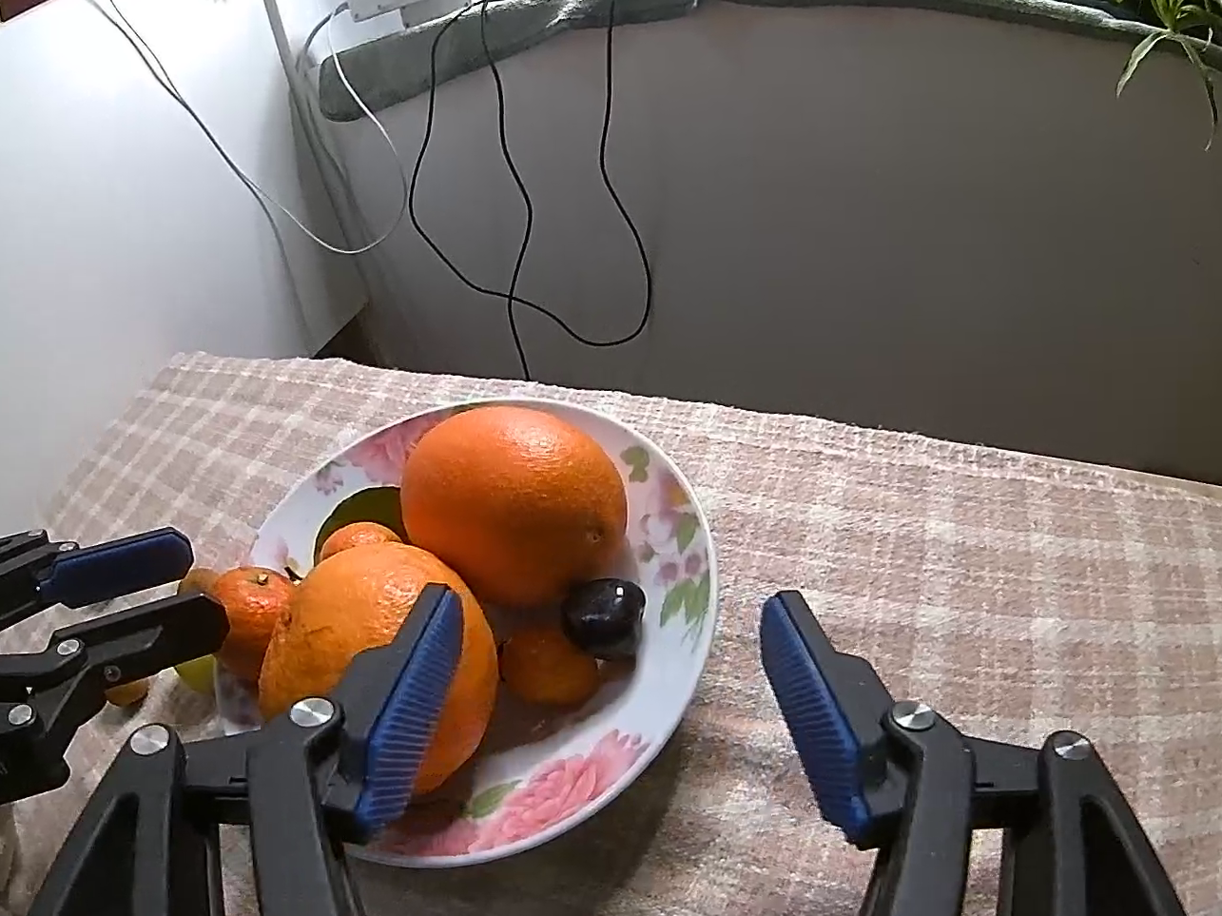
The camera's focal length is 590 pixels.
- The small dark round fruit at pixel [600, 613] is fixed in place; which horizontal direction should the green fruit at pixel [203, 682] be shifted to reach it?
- right
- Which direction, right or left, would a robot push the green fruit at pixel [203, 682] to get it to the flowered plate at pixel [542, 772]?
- right
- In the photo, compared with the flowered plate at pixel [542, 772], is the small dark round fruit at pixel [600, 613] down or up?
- up
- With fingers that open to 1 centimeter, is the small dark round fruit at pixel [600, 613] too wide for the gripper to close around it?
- yep
